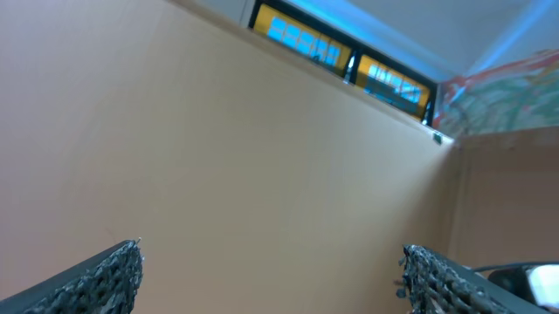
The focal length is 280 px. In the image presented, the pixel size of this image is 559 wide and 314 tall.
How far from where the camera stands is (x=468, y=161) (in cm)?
96.6

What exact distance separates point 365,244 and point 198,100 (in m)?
0.617

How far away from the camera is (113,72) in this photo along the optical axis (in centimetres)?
59.2

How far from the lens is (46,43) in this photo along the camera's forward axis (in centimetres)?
54.6

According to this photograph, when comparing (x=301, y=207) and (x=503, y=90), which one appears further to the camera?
(x=503, y=90)

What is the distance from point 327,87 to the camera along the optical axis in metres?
0.811

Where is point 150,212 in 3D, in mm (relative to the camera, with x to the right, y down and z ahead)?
(-276, 116, 600)

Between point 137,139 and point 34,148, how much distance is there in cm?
17.6

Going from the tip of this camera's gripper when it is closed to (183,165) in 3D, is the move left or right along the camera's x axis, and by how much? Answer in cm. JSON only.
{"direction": "left", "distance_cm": 21.6}

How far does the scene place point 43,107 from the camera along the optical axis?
0.537 meters

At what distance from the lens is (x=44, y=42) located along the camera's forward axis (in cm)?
54.5

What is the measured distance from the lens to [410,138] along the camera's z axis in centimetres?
93.9

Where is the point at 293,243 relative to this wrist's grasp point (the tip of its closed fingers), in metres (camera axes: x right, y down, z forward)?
(0.034, 0.190, 0.643)

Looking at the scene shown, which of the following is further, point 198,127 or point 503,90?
point 503,90

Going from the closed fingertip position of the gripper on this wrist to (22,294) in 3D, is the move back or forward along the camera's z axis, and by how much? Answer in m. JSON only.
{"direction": "back", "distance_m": 0.036}

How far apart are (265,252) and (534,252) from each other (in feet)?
2.305

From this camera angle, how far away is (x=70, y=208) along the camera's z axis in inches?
21.27

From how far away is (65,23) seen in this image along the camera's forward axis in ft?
1.838

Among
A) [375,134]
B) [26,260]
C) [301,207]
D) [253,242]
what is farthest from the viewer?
[375,134]

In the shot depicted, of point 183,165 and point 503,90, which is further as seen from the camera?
point 503,90

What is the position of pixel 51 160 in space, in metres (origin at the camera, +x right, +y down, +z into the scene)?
(-0.436, 0.004, 0.535)

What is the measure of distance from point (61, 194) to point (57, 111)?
0.163m

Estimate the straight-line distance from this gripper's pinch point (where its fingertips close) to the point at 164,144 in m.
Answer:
0.590

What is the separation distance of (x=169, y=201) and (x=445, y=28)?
90.0 cm

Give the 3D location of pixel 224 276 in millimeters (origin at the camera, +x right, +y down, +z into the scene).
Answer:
(-131, 276, 659)

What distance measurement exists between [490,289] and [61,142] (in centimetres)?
67.6

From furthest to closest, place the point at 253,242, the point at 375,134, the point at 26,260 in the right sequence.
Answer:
the point at 375,134 → the point at 253,242 → the point at 26,260
